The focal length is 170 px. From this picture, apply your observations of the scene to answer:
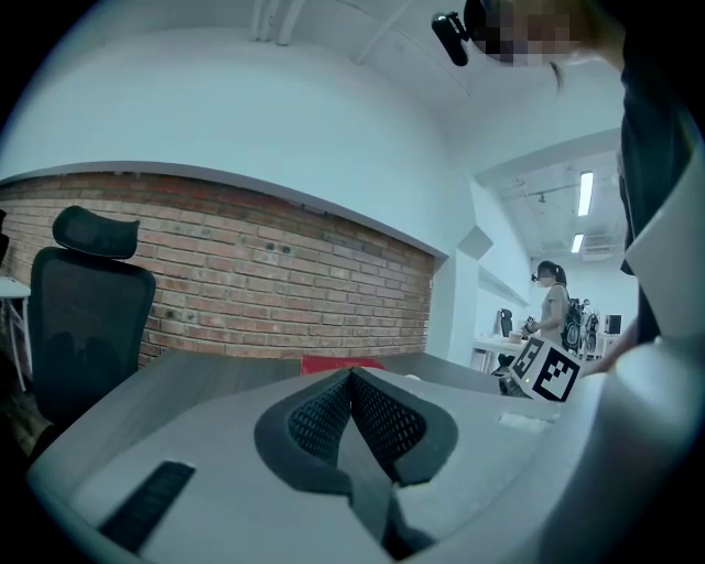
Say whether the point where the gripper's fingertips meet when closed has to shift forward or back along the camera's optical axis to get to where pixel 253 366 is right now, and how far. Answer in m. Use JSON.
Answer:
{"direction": "forward", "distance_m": 0.374}

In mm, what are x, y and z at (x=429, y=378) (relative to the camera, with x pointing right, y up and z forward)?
(310, -386, 580)

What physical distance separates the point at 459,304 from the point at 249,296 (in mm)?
1334

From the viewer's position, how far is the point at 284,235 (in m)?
0.74

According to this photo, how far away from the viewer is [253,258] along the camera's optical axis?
0.68m

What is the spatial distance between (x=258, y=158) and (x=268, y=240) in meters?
0.37

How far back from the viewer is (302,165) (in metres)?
0.65

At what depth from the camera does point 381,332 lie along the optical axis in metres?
1.00

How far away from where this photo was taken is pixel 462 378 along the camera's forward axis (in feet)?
1.89

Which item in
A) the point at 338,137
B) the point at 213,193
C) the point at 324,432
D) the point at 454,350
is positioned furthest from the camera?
the point at 454,350

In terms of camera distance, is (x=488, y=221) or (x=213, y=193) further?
(x=488, y=221)

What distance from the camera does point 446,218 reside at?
1170 mm

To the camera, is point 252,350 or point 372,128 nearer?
point 252,350

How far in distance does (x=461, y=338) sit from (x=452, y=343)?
0.420ft

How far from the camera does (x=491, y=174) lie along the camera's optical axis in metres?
1.04

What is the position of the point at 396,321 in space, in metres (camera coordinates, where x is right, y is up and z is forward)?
(0.291, -0.256, 1.062)

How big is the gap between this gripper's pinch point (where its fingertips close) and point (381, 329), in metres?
0.94

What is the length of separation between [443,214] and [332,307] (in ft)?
3.58

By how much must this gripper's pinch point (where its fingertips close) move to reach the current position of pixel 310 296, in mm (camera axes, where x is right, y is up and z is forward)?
(-210, -17, 685)

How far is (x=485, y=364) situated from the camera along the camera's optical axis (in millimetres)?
1642

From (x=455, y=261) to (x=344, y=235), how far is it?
85.3cm

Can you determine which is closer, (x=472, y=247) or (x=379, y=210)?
(x=379, y=210)

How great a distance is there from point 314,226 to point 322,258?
170 mm

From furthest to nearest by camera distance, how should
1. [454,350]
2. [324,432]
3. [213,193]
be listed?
[454,350]
[213,193]
[324,432]

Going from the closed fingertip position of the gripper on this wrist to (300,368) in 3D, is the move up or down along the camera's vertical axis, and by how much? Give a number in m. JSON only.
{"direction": "down", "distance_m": 0.260}

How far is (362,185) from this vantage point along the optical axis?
0.80 meters

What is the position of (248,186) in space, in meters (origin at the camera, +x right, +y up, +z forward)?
(-0.454, 0.422, 0.607)
